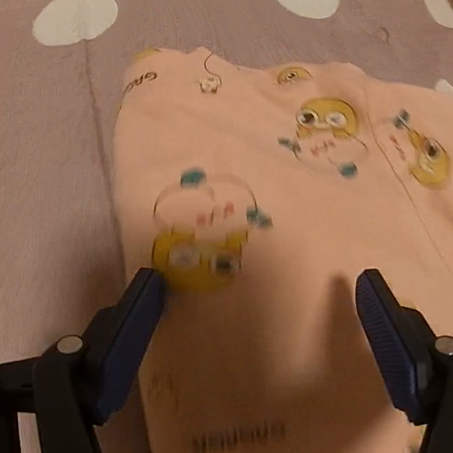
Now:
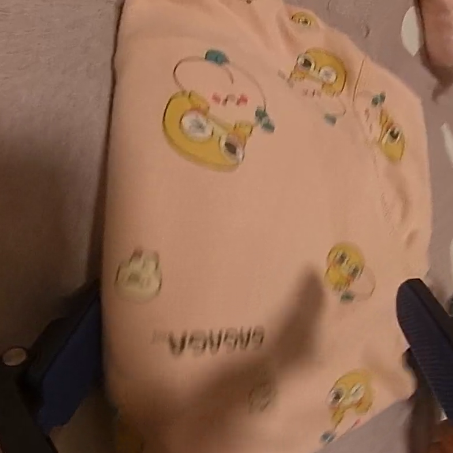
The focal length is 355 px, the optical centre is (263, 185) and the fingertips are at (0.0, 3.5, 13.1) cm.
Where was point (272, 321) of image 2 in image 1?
[295, 410]
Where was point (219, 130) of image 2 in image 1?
[208, 253]
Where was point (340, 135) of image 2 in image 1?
[363, 184]
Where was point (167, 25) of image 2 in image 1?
[140, 164]
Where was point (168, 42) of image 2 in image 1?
[145, 181]
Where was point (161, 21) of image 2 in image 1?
[134, 163]
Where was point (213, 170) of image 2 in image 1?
[210, 293]
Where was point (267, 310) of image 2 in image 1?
[285, 402]
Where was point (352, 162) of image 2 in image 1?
[382, 210]
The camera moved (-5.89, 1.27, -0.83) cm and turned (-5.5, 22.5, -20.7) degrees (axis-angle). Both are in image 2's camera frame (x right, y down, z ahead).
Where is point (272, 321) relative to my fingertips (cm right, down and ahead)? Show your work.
Same point in image 1: (295, 410)
Lens distortion: large, but it has little effect on this depth
Without the rotation = (295, 410) rotated by (5.5, -22.5, 20.7) degrees = (77, 353)
Parallax in x = 77 - 272 = -195 px
Pixels from centre = 77 - 263 = -186 px
Depth = (focal length × move right - pixels from centre × move ahead) / parallax = (355 × (-5.89) - (-186) × (-0.83)) / (-195) = (-2090.95 - 154.38) / (-195) = -2245.33 / (-195) = 11.5 cm
Right of the camera ≈ 0.3 cm
Down from the camera ≈ 4.7 cm
From the fingertips = (right, down, depth) - fingertips = (0.3, 4.7, 11.5) - (0.0, 3.5, 13.1) = (0.3, 1.2, -1.6) cm
Between the fingers? yes
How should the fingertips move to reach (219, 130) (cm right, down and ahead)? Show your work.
Same point in image 1: (208, 253)
Lens distortion: small
Without the rotation = (208, 253) rotated by (5.5, -22.5, 20.7) degrees = (33, 172)
Parallax in x = 33 - 219 = -186 px
Pixels from centre = 33 - 263 = -230 px
Depth = (focal length × move right - pixels from centre × move ahead) / parallax = (355 × (-5.89) - (-230) × (-0.83)) / (-186) = (-2090.95 - 190.9) / (-186) = -2281.85 / (-186) = 12.3 cm
Right of the camera = (x - centre x) × depth / focal length = (219 - 263) × 12.3 / 355 = -1.5 cm
Down from the camera = (y - centre y) × depth / focal length = (130 - 185) × 12.3 / 355 = -1.9 cm
From the fingertips = (right, down, depth) - fingertips = (-1.5, -1.9, 12.3) - (0.0, 3.5, 13.1) = (-1.5, -5.4, -0.8) cm
Between the fingers? no
